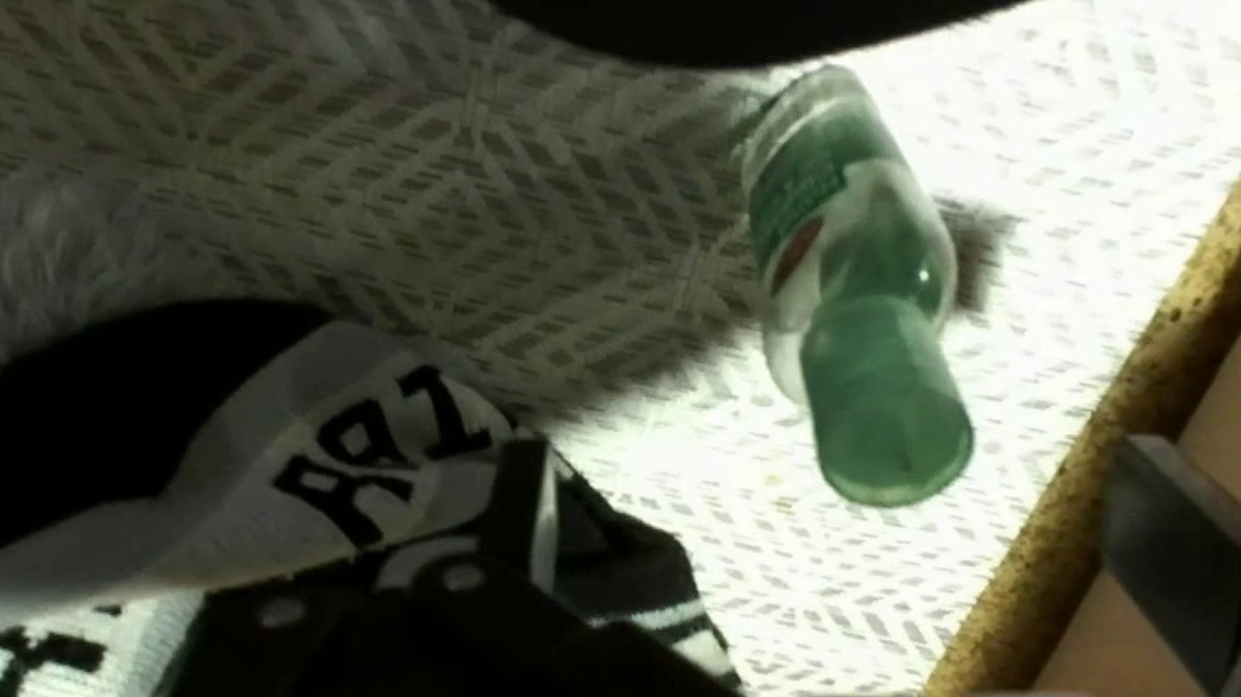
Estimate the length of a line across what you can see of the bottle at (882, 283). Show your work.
Physical size ≈ 3.1 cm
Edges: (769, 299), (954, 274)
Size in pixels = sqrt((954 - 769)^2 + (299 - 274)^2) = 187 px
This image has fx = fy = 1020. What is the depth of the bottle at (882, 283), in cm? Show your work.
Distance = focal length * physical size / size in pixels = 1020 * 3.1 / 187 = 16.9 cm
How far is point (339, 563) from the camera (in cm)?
22.9
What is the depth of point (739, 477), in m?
0.30
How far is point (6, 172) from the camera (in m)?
0.25
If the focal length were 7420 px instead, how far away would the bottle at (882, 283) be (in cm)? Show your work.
Distance = focal length * physical size / size in pixels = 7420 * 3.1 / 187 = 123.0 cm
